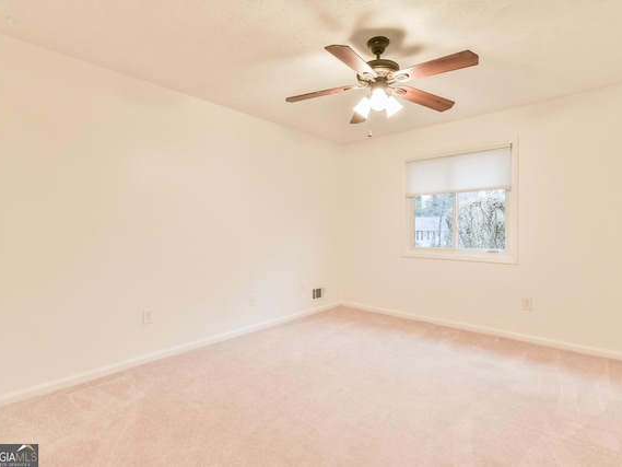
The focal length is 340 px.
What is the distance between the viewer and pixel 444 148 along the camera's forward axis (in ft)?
13.4

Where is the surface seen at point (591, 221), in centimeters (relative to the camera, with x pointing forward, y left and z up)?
(311, -260, 11)

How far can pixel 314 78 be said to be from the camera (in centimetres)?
286

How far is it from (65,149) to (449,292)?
157 inches

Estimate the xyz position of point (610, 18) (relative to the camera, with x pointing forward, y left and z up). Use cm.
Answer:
(202, -180, 130)

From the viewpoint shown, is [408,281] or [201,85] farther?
[408,281]

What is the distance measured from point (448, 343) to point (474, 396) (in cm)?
108

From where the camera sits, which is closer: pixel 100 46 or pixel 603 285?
pixel 100 46

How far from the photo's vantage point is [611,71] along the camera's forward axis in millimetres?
2723

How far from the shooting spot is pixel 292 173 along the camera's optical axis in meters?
4.38

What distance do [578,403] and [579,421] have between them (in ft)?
0.89

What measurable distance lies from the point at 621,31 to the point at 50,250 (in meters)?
4.15

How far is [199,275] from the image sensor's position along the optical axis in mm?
3433

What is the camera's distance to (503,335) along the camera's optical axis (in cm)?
363

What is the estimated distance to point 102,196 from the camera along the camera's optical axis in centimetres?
279

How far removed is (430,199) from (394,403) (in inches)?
110

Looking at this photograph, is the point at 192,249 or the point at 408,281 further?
the point at 408,281

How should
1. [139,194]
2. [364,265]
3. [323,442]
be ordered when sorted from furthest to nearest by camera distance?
[364,265] > [139,194] > [323,442]

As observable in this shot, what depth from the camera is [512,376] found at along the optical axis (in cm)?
268

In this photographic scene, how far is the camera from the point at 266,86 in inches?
121

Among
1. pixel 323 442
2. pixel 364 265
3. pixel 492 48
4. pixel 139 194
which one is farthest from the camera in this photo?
pixel 364 265

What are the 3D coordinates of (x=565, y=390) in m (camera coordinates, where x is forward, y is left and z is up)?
(2.43, -1.84, -1.14)

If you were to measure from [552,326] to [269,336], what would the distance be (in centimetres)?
286
